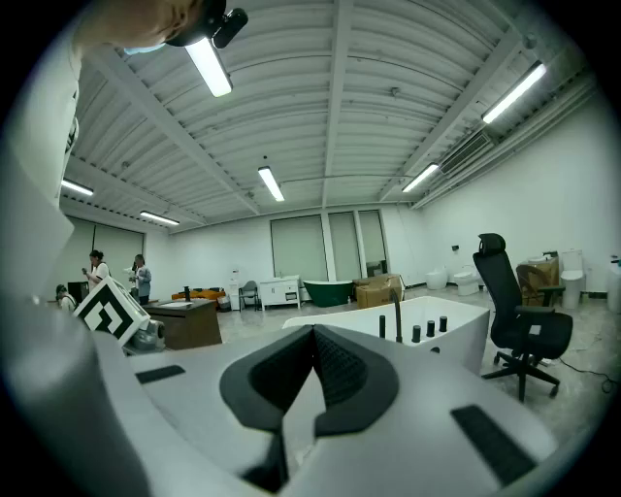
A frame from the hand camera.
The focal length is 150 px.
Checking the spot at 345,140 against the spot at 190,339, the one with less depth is the spot at 190,339.
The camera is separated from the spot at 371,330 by 1.2 meters.
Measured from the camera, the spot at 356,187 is 3.6 meters away.
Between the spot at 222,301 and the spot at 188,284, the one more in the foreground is the spot at 222,301.
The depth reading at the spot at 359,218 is 4.3 meters.
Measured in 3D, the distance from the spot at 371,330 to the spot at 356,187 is 3.4 meters.
